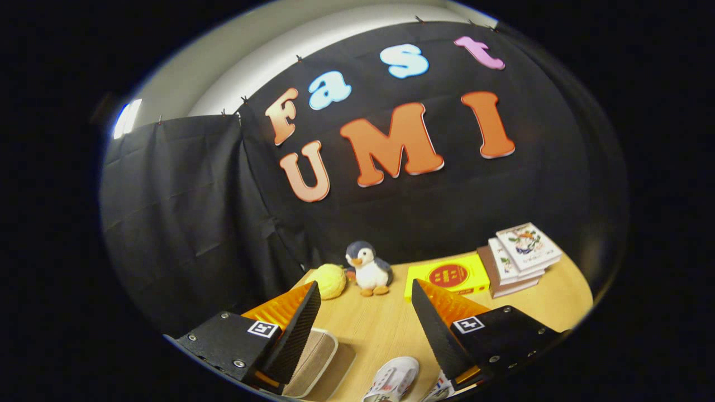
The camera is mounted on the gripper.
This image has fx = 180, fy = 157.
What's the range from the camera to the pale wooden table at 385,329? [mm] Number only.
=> 398
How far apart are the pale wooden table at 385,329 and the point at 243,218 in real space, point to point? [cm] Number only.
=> 103.8
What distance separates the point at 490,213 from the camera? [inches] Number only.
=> 23.3
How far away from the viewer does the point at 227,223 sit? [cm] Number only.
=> 86.5
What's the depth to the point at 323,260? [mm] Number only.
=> 1084
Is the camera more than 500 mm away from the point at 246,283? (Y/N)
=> Y
